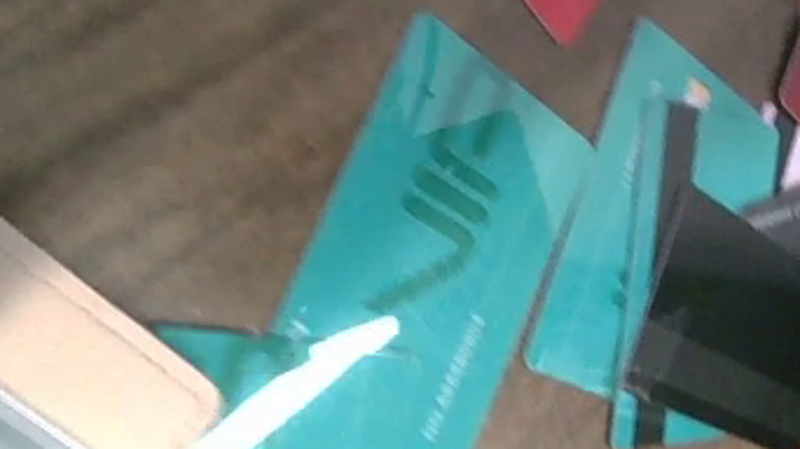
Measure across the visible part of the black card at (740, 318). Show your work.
Physical size ≈ 5.3 cm
Edge pixels: (702, 419), (770, 240)
Apparent size = √((770 - 702)² + (419 - 240)²) = 191 px
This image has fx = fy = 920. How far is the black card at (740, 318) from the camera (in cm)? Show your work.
Distance from the camera = focal length · physical size / apparent size = 920 · 5.3 / 191 = 25.5 cm
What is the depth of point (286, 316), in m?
0.164
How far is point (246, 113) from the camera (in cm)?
15.5
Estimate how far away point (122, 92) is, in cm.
14.1
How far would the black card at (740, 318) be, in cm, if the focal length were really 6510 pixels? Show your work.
Distance from the camera = focal length · physical size / apparent size = 6510 · 5.3 / 191 = 180.6 cm
